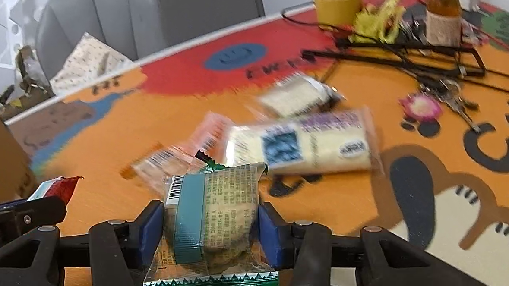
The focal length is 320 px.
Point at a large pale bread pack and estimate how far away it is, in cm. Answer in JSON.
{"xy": [307, 144], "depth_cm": 24.4}
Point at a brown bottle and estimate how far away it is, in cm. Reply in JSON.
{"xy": [443, 10], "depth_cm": 31.6}
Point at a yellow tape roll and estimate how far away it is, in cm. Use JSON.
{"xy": [337, 2], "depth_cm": 44.1}
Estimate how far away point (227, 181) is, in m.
0.147
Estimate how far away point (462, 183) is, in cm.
19.5
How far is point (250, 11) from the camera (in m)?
2.030
